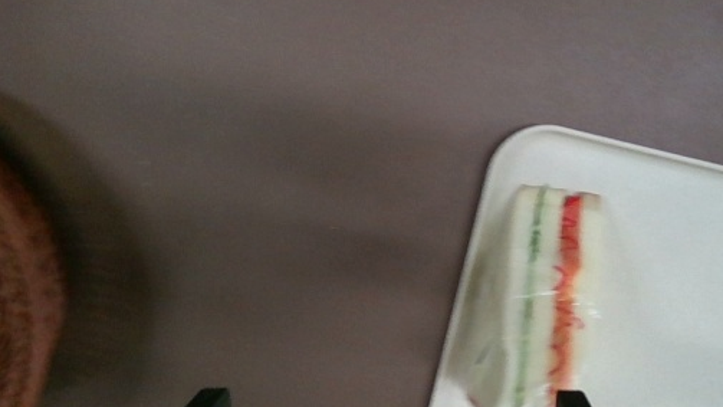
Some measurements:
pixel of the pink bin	Not in frame
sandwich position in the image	(539, 307)
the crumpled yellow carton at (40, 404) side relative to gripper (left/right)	Can't see any crumpled yellow carton
